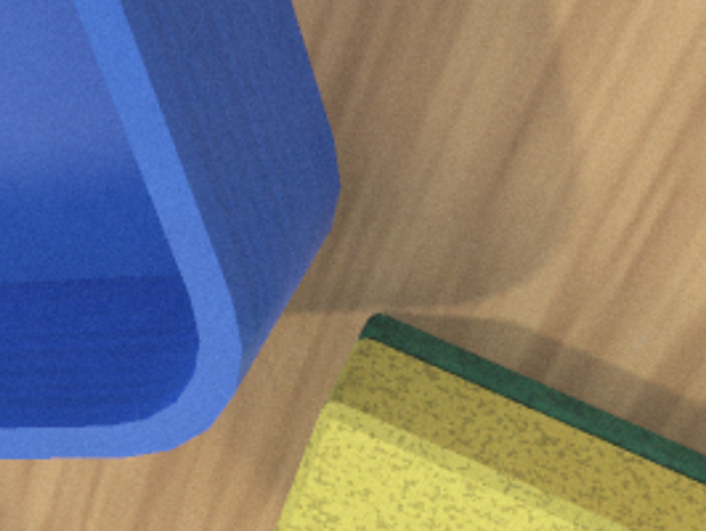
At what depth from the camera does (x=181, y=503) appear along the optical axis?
0.30 meters

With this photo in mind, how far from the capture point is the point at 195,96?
0.20 metres

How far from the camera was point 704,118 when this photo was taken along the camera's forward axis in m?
0.22

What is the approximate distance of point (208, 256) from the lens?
0.665 ft

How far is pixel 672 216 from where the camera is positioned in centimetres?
22.8

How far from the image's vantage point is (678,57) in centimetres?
21.3

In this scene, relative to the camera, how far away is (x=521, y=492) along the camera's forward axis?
0.767ft

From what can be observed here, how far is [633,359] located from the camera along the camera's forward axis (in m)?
0.24
